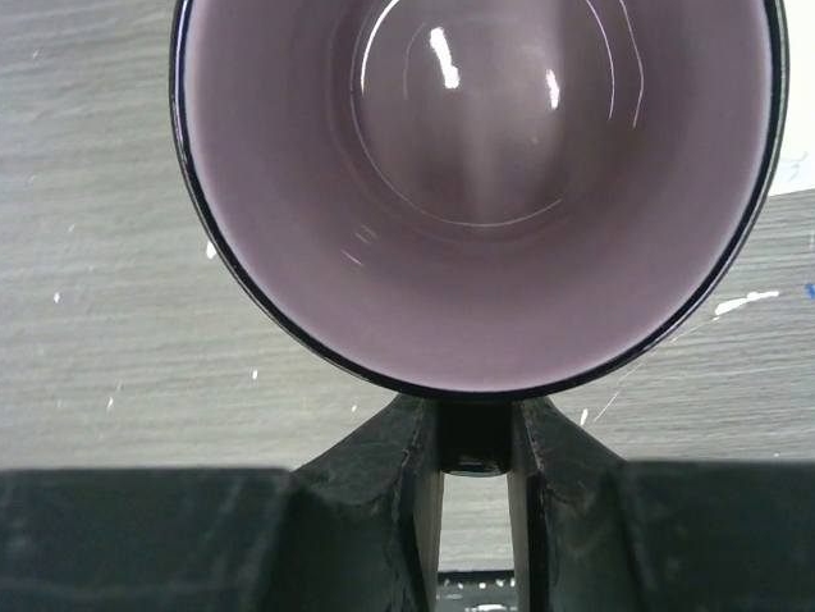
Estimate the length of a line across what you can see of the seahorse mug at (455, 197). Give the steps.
Real size ≈ 8.8 cm
Endpoints: (192, 197), (763, 197)
Apparent size = 763 − 192 = 571 px
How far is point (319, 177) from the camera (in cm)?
11.7
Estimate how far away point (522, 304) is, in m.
0.115
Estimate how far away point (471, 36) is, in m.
0.144
